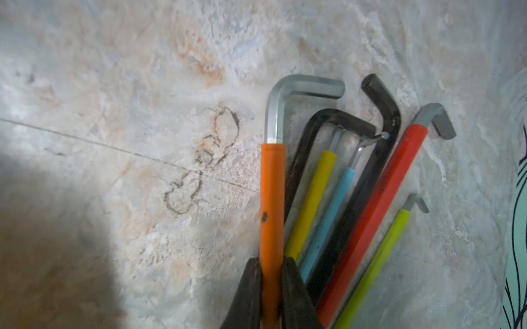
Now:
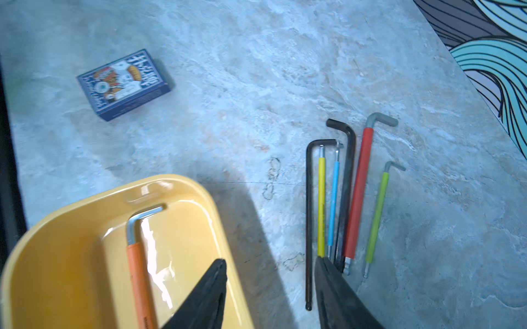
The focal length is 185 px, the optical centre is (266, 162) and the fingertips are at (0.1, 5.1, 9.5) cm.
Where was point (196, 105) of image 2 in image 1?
out of view
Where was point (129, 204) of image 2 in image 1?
out of view
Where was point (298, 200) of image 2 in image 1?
[250, 228]
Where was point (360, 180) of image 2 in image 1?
[376, 216]
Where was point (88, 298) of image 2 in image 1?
out of view
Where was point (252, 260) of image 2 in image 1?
out of view
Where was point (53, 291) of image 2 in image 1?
out of view
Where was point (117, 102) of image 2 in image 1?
out of view
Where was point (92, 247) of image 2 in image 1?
out of view
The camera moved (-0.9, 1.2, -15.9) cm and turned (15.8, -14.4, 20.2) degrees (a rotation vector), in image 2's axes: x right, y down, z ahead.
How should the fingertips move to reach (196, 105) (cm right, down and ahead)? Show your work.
Same point in image 1: out of view, so can't triangulate
Estimated depth ~ 26.3 cm
Right of the camera ~ -9.9 cm
Down from the camera ~ -7.6 cm
From the fingertips = (right, down, depth) - fingertips = (-9.9, -7.6, 26.3) - (0.1, 5.1, 9.5) = (-10.0, -12.7, 16.8) cm
Between the fingers? no
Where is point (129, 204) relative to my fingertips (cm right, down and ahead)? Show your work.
Same point in image 1: out of view, so can't triangulate
Estimated depth ~ 19.9 cm
Right of the camera ~ -14.8 cm
Down from the camera ~ 4.1 cm
From the fingertips = (right, down, depth) - fingertips = (-14.8, 4.1, 19.9) - (0.1, 5.1, 9.5) = (-14.9, -1.0, 10.4) cm
Between the fingers? no
